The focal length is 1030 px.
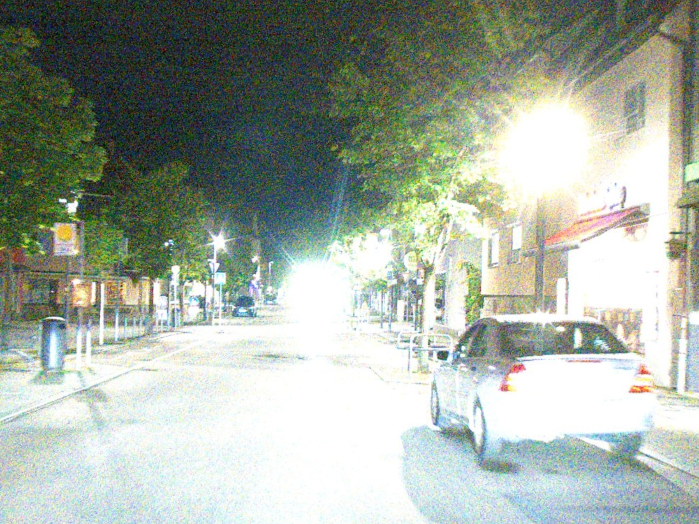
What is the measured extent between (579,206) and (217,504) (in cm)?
2069

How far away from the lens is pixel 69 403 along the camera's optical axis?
49.5ft

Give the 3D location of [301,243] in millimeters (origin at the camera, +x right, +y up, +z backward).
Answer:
(-3492, 1230, -73901)

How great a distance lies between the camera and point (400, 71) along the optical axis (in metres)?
23.0

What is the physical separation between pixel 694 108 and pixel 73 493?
14.9 metres

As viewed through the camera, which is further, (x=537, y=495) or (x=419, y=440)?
(x=419, y=440)

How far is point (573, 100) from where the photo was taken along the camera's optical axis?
27.9 m

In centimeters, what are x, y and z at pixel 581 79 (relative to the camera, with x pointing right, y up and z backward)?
(580, 435, -2645)

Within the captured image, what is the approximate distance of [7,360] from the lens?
23.0 m

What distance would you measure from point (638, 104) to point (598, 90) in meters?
2.57

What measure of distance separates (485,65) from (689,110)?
414 cm

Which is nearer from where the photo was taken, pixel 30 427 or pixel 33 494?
pixel 33 494

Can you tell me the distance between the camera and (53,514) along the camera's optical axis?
7141 mm

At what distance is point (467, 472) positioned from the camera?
953cm

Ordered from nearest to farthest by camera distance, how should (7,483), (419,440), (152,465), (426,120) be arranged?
(7,483) → (152,465) → (419,440) → (426,120)

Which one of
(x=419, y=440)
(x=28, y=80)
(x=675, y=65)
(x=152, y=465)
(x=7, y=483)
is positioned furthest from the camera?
(x=28, y=80)

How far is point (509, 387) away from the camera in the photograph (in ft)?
33.6

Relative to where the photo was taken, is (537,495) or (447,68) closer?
(537,495)

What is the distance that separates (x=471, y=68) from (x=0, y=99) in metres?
9.75

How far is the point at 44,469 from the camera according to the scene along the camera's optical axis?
904 cm

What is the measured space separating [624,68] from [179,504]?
18.5m

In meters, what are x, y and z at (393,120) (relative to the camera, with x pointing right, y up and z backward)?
(0.91, 2.86, -22.09)

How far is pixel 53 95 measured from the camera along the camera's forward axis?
23910 mm
